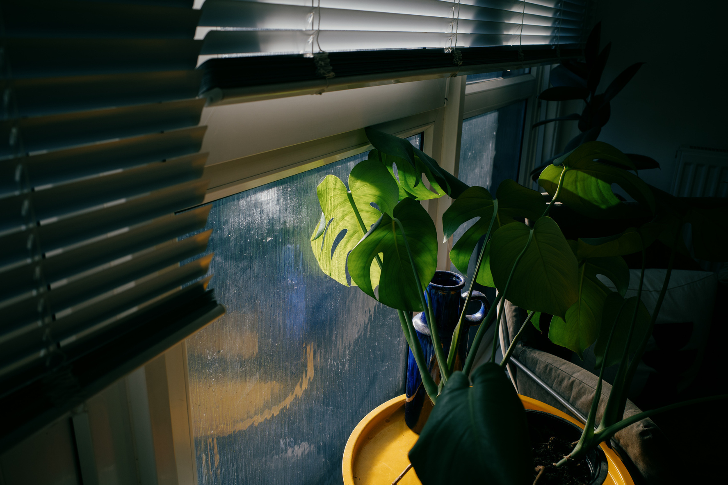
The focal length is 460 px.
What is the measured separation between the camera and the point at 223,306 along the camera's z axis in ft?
1.79

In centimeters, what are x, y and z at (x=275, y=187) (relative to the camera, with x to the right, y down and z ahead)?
(-15, -10, 80)

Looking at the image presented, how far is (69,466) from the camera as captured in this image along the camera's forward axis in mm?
531

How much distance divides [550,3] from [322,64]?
1442 millimetres

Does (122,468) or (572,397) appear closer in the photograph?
(122,468)

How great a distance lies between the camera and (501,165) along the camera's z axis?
203 cm

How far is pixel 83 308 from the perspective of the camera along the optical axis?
0.43 m

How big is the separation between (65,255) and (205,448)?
472 mm

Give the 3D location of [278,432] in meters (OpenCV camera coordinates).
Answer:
(-0.17, 0.38, 0.92)

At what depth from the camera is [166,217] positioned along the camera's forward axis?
493 millimetres

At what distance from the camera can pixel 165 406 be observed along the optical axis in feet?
2.00

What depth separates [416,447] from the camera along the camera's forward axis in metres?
0.46

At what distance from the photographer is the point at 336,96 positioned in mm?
780

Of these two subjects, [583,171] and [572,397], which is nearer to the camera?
[583,171]

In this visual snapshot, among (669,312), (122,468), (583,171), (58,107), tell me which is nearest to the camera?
(58,107)

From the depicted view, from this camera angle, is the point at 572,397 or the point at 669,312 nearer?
the point at 572,397

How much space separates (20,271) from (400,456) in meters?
0.79

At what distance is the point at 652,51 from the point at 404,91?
6.46 feet

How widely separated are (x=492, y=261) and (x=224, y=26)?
438 millimetres

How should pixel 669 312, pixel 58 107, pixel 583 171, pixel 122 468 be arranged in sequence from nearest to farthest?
pixel 58 107, pixel 122 468, pixel 583 171, pixel 669 312

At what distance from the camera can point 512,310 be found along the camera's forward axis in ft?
4.19

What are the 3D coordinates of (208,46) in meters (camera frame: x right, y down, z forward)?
(-0.17, -0.21, 0.50)

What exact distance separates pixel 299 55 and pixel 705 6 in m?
2.41
